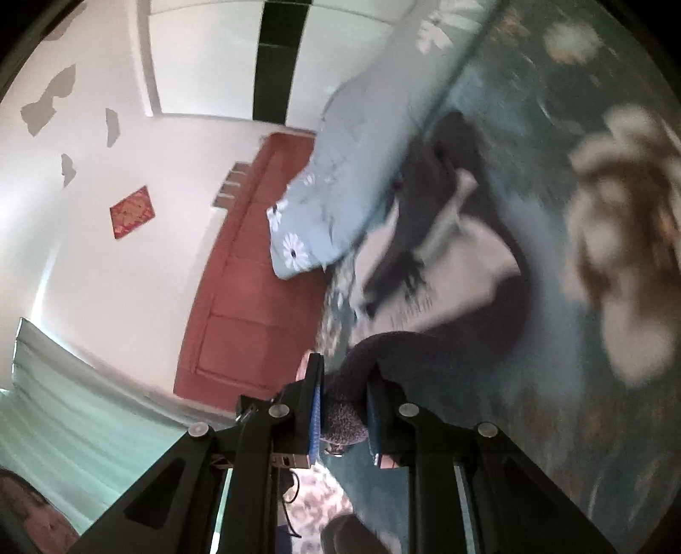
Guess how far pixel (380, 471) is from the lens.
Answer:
286 mm
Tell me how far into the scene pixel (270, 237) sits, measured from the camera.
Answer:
1166 mm
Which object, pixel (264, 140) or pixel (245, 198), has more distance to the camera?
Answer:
pixel (264, 140)
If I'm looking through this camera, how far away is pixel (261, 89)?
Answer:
1418 mm
